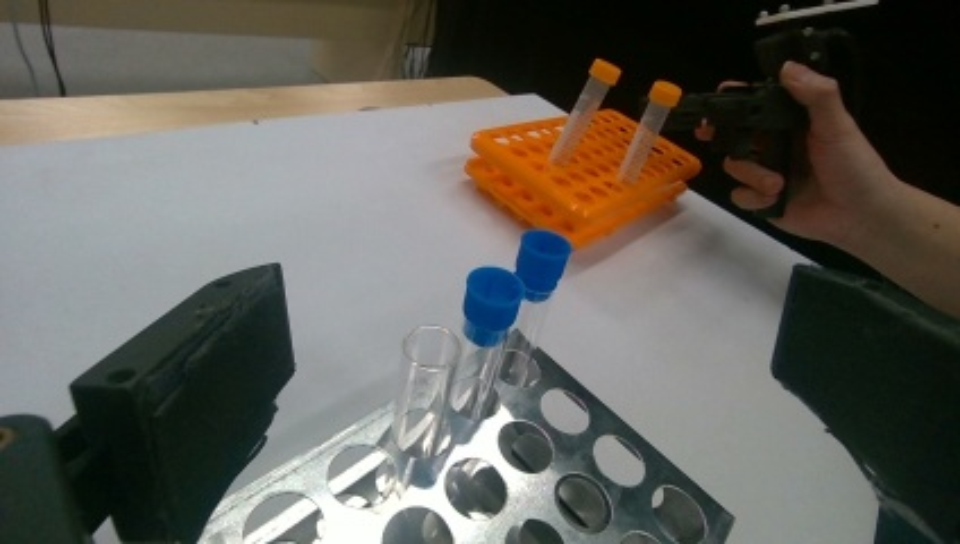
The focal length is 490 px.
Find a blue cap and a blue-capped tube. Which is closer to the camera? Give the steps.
Blue cap: pixel (544, 245), depth: about 15.8 cm
Blue-capped tube: pixel (494, 286), depth: about 13.8 cm
Compare the depths: 13.8 < 15.8
Answer: blue-capped tube
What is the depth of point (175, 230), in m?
0.289
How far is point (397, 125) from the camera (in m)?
0.484
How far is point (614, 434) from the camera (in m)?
0.172
